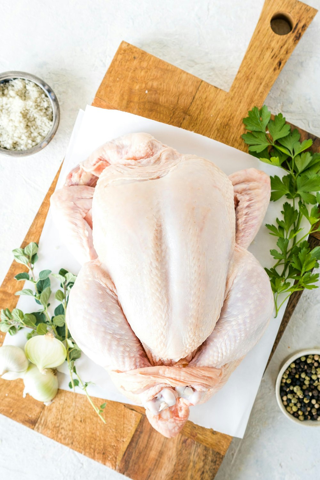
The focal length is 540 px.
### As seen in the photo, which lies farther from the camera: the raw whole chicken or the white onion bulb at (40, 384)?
The white onion bulb.

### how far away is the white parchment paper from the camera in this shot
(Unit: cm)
56.2 centimeters.

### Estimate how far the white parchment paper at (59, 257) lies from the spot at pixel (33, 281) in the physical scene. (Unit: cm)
3.6 centimeters.

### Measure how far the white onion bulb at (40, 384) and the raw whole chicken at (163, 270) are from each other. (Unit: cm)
19.4 centimeters.

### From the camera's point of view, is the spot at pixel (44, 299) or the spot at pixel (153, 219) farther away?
The spot at pixel (44, 299).

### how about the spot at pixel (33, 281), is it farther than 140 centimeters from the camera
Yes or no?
No.

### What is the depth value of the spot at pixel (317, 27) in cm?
63.4 centimeters.

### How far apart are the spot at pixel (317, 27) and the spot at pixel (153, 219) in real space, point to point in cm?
35.1 centimeters.

